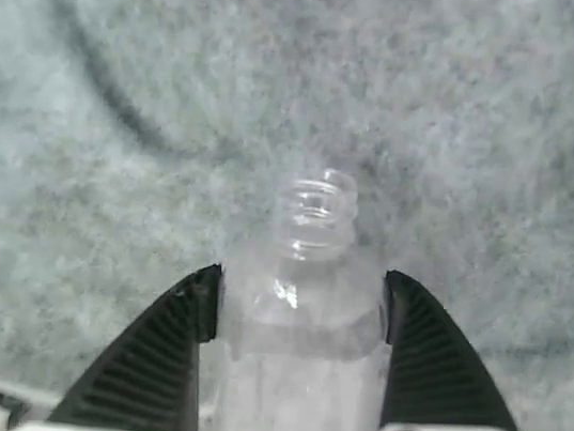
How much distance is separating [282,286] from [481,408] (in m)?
0.06

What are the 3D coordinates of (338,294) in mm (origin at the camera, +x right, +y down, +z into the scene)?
(14, 22, 135)

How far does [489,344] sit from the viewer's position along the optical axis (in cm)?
15.0

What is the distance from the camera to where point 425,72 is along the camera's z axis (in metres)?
0.11

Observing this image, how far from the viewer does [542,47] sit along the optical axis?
106 mm

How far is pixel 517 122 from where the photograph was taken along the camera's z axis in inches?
4.52

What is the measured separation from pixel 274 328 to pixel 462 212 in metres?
0.06

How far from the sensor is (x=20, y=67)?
0.395ft

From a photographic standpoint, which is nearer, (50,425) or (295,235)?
(50,425)

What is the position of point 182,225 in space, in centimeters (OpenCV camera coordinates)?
(-3.0, 0.3, 13.9)

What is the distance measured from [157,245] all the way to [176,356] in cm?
5.0

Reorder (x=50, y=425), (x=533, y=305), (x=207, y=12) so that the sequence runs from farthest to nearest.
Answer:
(x=533, y=305) > (x=207, y=12) > (x=50, y=425)

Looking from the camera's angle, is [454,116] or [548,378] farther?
[548,378]

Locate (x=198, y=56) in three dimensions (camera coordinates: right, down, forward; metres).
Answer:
(-0.021, -0.038, 0.115)

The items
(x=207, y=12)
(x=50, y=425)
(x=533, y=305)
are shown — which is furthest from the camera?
(x=533, y=305)

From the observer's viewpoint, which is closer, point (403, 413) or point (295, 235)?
point (403, 413)

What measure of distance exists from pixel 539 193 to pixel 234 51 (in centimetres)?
8.5

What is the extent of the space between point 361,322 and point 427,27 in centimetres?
8.0

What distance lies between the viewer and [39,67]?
4.72 inches

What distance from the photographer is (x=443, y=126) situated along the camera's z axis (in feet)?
0.38

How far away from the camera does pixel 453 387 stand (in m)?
0.09

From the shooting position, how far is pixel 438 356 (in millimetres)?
99

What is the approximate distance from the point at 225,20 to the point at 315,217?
5.2 cm
